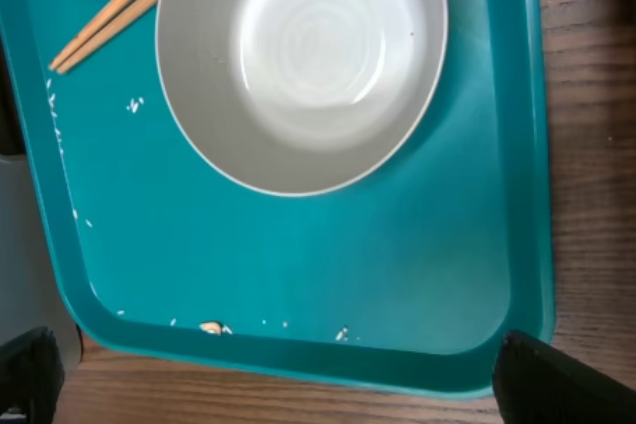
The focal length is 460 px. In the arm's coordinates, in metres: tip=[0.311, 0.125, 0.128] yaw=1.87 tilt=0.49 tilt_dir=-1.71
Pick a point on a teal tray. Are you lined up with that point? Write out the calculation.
Teal tray: at (406, 258)
Where the gripper would land: (400, 204)
Error right in the image ≈ 0.005 m
Error up in the image ≈ -0.026 m
Image right, in the arm's axes = (cos(yaw), sin(yaw)) = (cos(1.87), sin(1.87)) = (-0.295, 0.956)
Image up, in the arm's axes = (-sin(yaw), cos(yaw)) = (-0.956, -0.295)
Move = error right × image right + error up × image up = 0.005 × (-0.295, 0.956) + (-0.026) × (-0.956, -0.295) = (0.023, 0.012) m
Goal = tip + move = (0.311, 0.125) + (0.023, 0.012) = (0.334, 0.137) m
Length of the move = √(0.023² + 0.012²) = 0.026 m
Lined up (within 0.02 m)? 0.026 ≥ 0.02, so no
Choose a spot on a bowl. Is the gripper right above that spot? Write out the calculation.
Bowl: at (302, 21)
Where the gripper would land: (400, 204)
Error right in the image ≈ -0.050 m
Error up in the image ≈ 0.083 m
Image right, in the arm's axes = (cos(yaw), sin(yaw)) = (cos(1.87), sin(1.87)) = (-0.295, 0.956)
Image up, in the arm's axes = (-sin(yaw), cos(yaw)) = (-0.956, -0.295)
Move = error right × image right + error up × image up = -0.050 × (-0.295, 0.956) + 0.083 × (-0.956, -0.295) = (-0.065, -0.072) m
Goal = tip + move = (0.311, 0.125) + (-0.065, -0.072) = (0.246, 0.053) m
Length of the move = √((-0.065)² + (-0.072)²) = 0.097 m
Lined up (within 0.02 m)? 0.097 ≥ 0.02, so no
